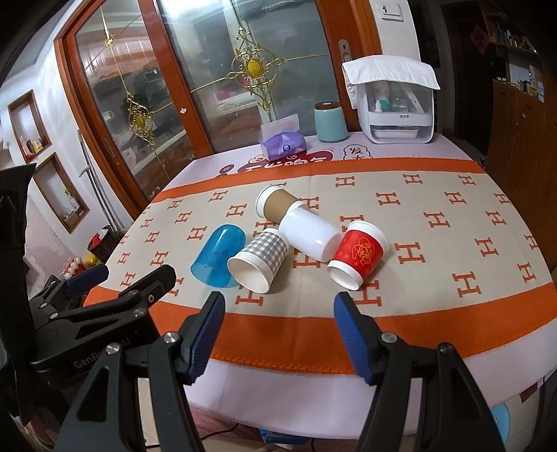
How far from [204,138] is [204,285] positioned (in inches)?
29.67

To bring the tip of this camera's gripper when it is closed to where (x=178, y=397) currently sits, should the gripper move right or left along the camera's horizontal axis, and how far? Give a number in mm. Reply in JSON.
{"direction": "left", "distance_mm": 31}

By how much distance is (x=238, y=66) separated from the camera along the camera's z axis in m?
0.610

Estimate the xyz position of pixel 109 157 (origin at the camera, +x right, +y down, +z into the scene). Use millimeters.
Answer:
(-1099, -531, 972)

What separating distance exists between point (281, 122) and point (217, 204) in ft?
1.042

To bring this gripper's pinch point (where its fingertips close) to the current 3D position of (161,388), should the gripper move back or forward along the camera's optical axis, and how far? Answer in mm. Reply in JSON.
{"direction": "back", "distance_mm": 82}

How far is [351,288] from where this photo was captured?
279mm

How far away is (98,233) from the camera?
1130 mm

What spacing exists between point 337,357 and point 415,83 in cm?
68.9

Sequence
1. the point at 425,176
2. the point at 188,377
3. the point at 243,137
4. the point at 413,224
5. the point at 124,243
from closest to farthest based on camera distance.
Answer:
the point at 188,377 < the point at 413,224 < the point at 425,176 < the point at 124,243 < the point at 243,137

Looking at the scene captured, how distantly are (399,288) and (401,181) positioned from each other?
0.287 meters

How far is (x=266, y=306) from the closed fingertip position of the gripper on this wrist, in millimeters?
181

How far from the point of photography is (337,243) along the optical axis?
1.008ft

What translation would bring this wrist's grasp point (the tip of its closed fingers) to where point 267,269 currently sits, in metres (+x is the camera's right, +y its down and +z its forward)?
(-0.016, 0.004, 0.158)

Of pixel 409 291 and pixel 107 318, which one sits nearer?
pixel 107 318

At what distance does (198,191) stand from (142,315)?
0.617 metres

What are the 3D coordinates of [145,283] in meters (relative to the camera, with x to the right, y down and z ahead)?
(-0.086, 0.029, 0.116)

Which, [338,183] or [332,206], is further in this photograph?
[338,183]

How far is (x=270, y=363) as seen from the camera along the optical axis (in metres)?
0.235

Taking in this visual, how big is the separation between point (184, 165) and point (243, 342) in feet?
3.629

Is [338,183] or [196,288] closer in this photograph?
[196,288]

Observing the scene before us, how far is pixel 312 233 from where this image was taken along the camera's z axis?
0.313 m

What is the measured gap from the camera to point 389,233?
0.335 metres

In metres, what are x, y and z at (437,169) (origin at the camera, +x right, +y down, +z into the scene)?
(0.422, -0.187, 0.428)

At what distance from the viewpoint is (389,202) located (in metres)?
0.386

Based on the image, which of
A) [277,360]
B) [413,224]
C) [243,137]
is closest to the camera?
[277,360]

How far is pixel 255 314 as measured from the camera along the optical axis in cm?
29.3
